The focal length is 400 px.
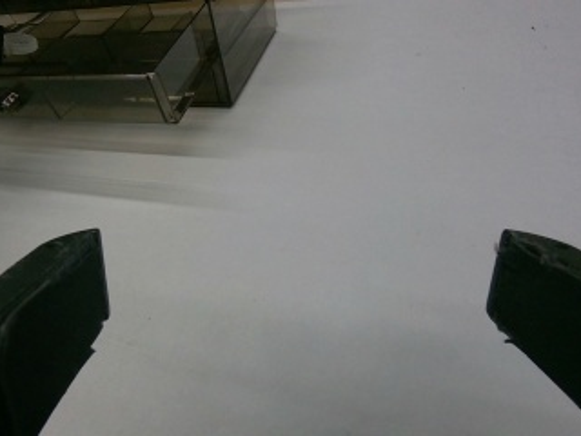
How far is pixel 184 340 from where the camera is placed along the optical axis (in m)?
0.155

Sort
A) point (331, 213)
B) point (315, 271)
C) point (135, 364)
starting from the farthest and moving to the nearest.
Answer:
1. point (331, 213)
2. point (315, 271)
3. point (135, 364)

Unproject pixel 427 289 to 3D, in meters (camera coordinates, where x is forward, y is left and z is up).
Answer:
(0.162, -0.054, -0.029)

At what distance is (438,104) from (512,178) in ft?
0.242

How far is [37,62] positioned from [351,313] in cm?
28.1

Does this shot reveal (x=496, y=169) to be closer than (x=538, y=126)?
Yes

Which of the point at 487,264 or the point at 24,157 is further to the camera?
the point at 24,157

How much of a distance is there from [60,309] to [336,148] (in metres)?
0.185

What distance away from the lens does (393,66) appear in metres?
0.289

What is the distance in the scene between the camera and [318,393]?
13.8cm

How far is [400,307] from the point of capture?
6.20 inches

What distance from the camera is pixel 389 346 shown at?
147 millimetres

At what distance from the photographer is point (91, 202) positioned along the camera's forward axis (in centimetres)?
21.9

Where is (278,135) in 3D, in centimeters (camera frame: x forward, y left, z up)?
(24.6, 0.8, 5.1)

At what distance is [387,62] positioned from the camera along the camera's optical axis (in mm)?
294

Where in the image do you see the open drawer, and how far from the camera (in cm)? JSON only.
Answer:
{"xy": [57, 91], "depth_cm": 20.5}

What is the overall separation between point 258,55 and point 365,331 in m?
0.241

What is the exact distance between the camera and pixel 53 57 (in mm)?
270
